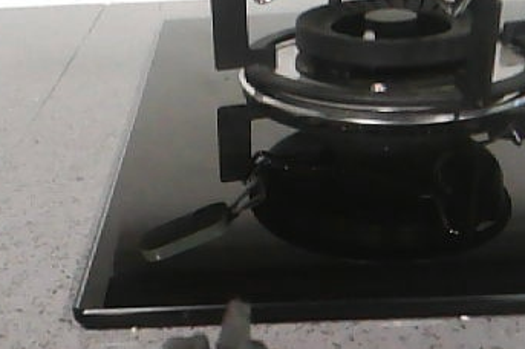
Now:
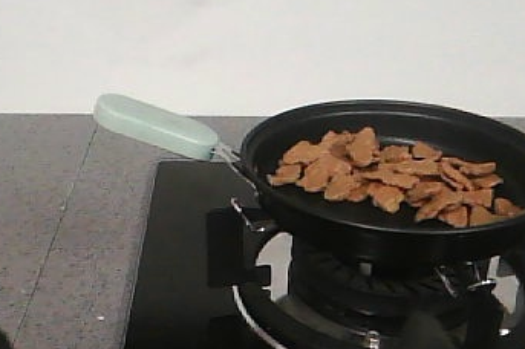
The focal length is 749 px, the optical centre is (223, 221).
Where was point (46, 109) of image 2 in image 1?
[50, 0]
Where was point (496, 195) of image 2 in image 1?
out of view
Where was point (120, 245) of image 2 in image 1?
[128, 71]
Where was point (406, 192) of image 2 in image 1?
out of view
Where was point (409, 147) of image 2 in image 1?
out of view
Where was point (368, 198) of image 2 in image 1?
out of view
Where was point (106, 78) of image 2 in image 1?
out of view
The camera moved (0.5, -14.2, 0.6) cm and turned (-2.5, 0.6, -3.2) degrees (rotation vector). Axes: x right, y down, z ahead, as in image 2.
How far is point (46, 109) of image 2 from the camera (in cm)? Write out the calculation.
Match in image 1: (50, 0)
Lens distortion: small
Corrected for the turn = (50, 0) rotated by (2.5, -0.6, 3.2) degrees = (53, -46)
Disparity in y = -46 - 109 = -155 px
Pixels from centre = -46 - 221 = -267 px
Depth = (focal length * move down - pixels from centre * move ahead) / disparity = (749 * (-14.2) - (-267) * 0.6) / (-155) = (-10635.8 - (-160.2)) / (-155) = -10475.6 / (-155) = 67.6 cm
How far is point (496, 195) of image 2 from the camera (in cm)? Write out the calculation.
Match in image 1: out of view, so can't triangulate
Depth ~ 41.6 cm
